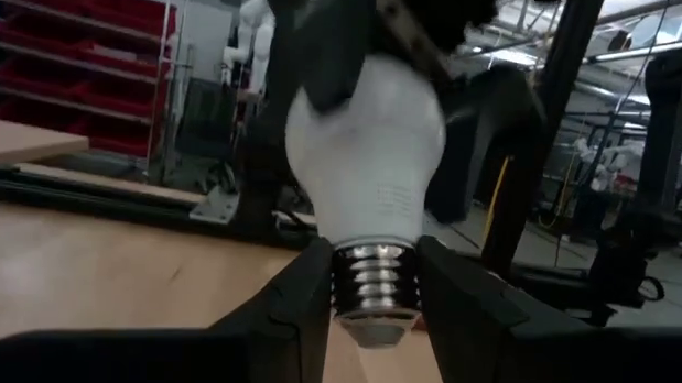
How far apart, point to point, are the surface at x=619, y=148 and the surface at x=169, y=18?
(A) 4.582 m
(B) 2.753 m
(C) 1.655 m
A

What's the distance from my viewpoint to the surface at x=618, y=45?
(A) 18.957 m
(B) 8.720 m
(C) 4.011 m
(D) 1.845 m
C

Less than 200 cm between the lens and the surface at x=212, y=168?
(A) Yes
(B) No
B

